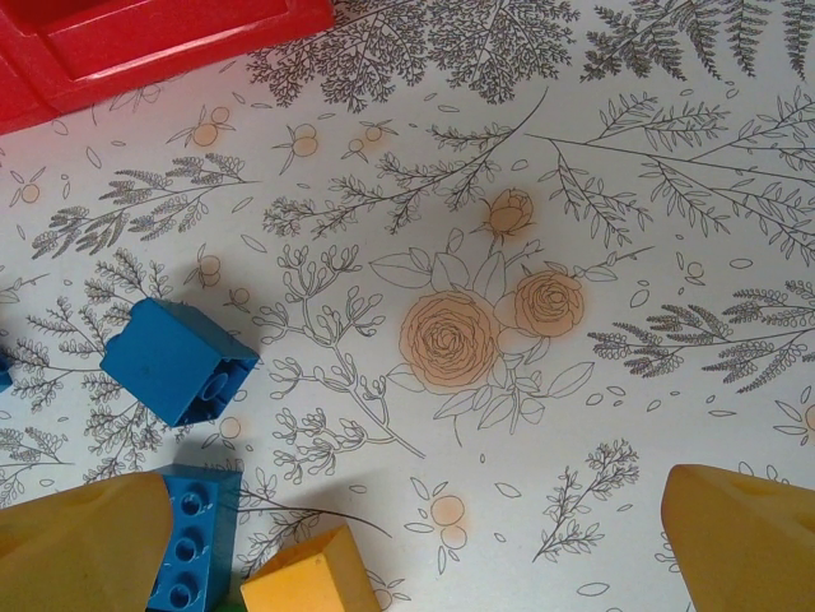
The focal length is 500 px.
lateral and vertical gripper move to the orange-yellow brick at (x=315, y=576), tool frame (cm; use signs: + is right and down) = [-3.3, 7.8]
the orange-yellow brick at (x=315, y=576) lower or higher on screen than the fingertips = lower
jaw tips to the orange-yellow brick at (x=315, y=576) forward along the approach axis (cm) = 4.1
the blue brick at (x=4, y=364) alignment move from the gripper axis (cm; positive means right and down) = [-18.1, 4.4]
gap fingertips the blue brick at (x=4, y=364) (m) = 0.221
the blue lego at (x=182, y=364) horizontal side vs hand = left
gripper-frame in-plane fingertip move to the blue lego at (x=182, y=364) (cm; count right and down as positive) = [-8.2, 2.2]
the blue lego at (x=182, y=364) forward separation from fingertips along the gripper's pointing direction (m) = 0.083
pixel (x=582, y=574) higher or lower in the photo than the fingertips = lower
